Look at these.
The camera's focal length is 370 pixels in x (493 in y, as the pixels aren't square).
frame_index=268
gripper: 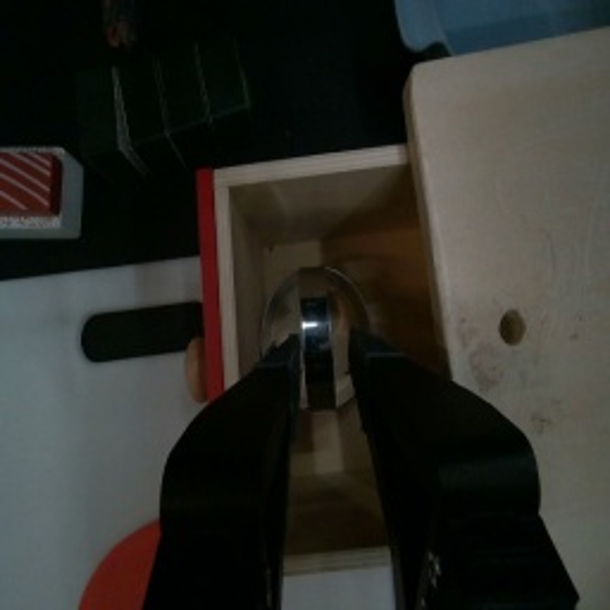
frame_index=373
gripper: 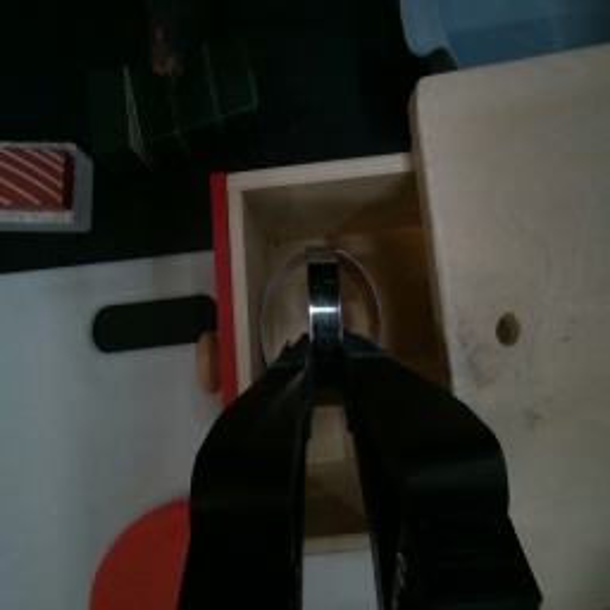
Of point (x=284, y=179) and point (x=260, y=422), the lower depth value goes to point (x=260, y=422).
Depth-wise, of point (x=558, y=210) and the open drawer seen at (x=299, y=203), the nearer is point (x=558, y=210).
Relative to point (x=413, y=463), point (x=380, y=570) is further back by 2.9 cm.
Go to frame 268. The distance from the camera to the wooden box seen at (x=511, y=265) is 11.5 cm.
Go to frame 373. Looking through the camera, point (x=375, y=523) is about 10.4 cm away.
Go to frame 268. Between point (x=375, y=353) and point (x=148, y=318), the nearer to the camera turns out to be point (x=375, y=353).
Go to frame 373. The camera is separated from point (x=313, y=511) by 15.1 cm.
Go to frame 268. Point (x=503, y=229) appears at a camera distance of 11.6 cm.
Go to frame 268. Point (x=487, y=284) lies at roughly 11.5 cm from the camera.
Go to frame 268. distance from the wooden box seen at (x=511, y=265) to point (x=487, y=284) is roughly 0.9 cm
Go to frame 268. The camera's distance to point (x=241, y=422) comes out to 8.5 cm.
